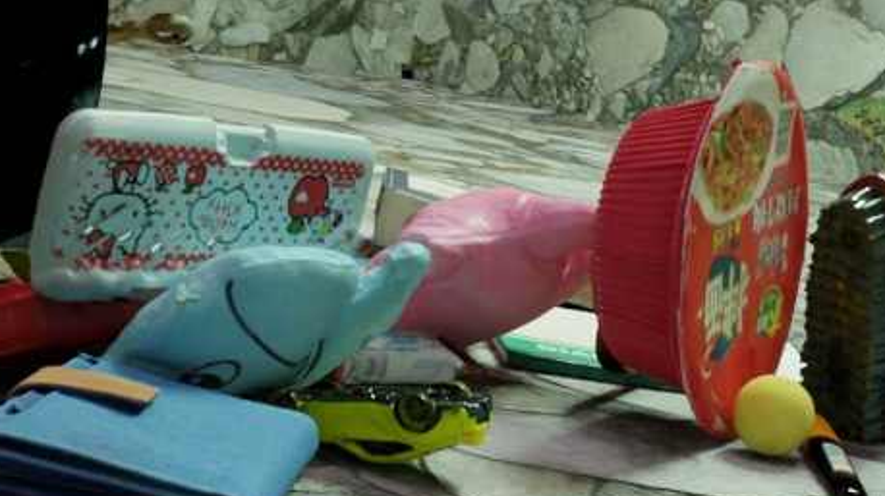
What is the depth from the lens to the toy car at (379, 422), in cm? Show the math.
Edge pixels: (265, 400), (492, 402)
Real span across the view ≈ 9.5 cm
Span in the image = √((492 − 265)² + (402 − 400)²) = 227 px
Focal length ≈ 1770 px
Depth = focal length × real span / span in the image = 1770 × 9.5 / 227 = 74.1 cm
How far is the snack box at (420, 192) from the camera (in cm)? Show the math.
Edge pixels: (373, 225), (587, 292)
Real span across the view ≈ 16.0 cm
Span in the image = √((587 − 373)² + (292 − 225)²) = 224 px
Depth = focal length × real span / span in the image = 1770 × 16.0 / 224 = 126.4 cm
